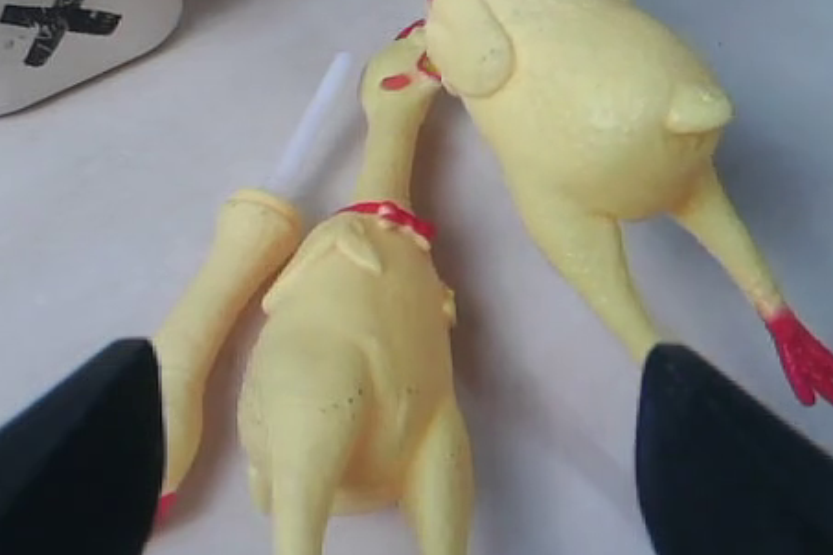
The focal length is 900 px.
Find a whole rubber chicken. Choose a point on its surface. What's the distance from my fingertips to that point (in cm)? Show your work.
Where the fingertips would meet: pixel (407, 404), depth ≈ 12.0 cm
Whole rubber chicken: pixel (600, 113), depth ≈ 28.9 cm
Forward = object depth - fingertip depth = 28.9 - 12.0 = 16.9 cm
Right of the fingertips ≈ 6.4 cm
Down from the fingertips ≈ -4.8 cm
Distance = √(forward² + right² + down²) = √(16.9² + 6.4² + (-4.8)²) = 18.7 cm
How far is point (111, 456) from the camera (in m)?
0.099
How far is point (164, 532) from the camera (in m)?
0.367
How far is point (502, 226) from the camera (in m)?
0.459
